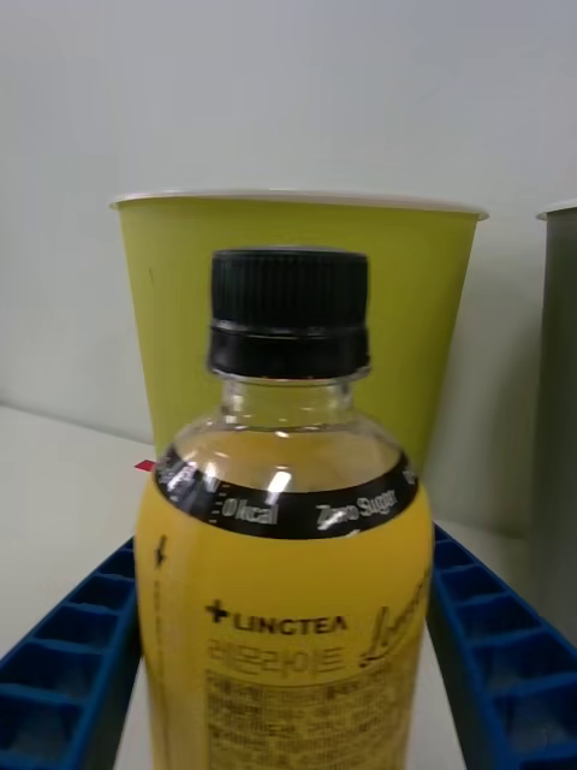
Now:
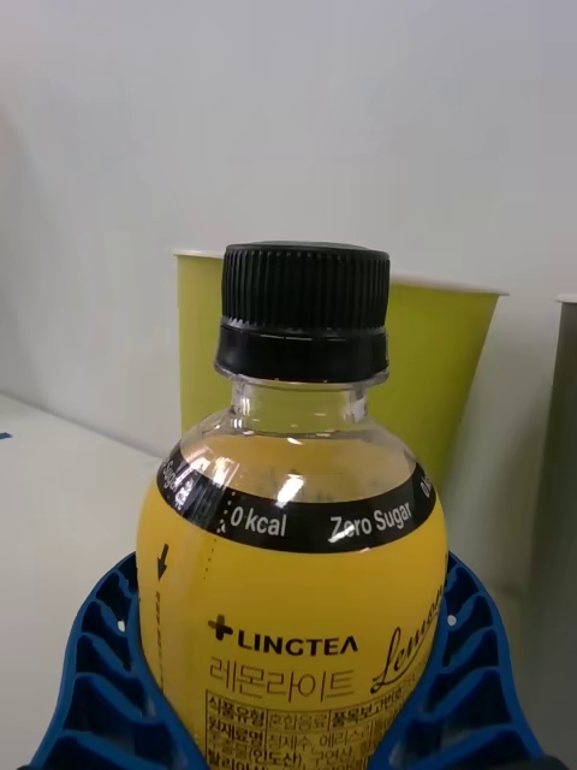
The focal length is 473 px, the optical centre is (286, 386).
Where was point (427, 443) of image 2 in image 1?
[418, 383]
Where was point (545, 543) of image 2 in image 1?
[551, 474]
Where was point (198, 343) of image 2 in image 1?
[156, 299]
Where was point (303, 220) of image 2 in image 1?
[260, 160]
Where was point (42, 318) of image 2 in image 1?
out of view
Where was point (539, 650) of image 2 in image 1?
[551, 583]
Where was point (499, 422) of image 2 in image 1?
[488, 356]
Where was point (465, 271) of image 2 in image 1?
[440, 197]
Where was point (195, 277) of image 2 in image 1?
[141, 223]
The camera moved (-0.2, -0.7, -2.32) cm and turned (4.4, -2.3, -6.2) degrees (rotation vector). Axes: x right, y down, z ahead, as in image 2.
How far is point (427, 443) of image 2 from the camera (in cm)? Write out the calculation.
In image 1: (418, 383)
Lens distortion: small
Without the rotation = (418, 383) rotated by (-4.4, 2.3, 6.2) degrees = (437, 435)
Parallax in x = 437 - 427 = 10 px
Pixels from centre = 437 - 286 = 151 px
Depth = (focal length * move right - pixels from centre * move ahead) / parallax = (473 * (-0.2) - 151 * (-2.32)) / 10 = (-94.6 - (-350.32)) / 10 = 255.72 / 10 = 25.6 cm
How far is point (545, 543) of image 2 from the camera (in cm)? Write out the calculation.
In image 1: (551, 474)
Lens distortion: small
Without the rotation = (551, 474) rotated by (-4.4, 2.3, 6.2) degrees = (569, 545)
Parallax in x = 569 - 545 = 24 px
Pixels from centre = 569 - 286 = 283 px
Depth = (focal length * move right - pixels from centre * move ahead) / parallax = (473 * (-0.2) - 283 * (-2.32)) / 24 = (-94.6 - (-656.56)) / 24 = 561.96 / 24 = 23.4 cm
